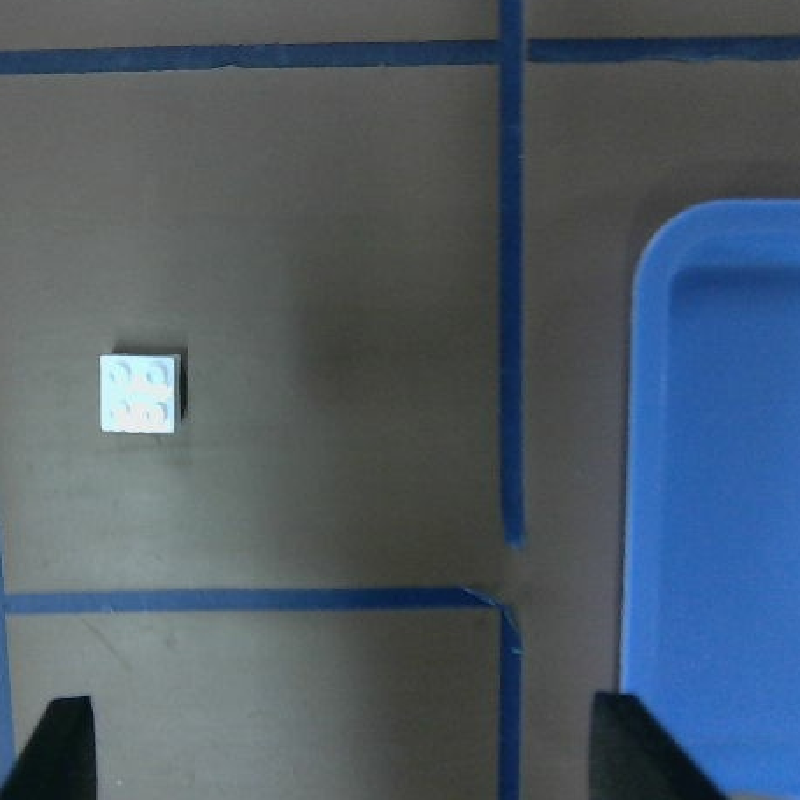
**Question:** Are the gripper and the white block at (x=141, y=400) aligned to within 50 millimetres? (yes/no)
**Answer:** No.

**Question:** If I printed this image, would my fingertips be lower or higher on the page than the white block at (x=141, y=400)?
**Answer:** Lower.

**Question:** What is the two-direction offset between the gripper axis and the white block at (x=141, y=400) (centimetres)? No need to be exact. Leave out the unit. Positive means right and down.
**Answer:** (-8, -4)

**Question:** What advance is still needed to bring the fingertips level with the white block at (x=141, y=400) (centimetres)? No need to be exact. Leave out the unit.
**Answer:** 20

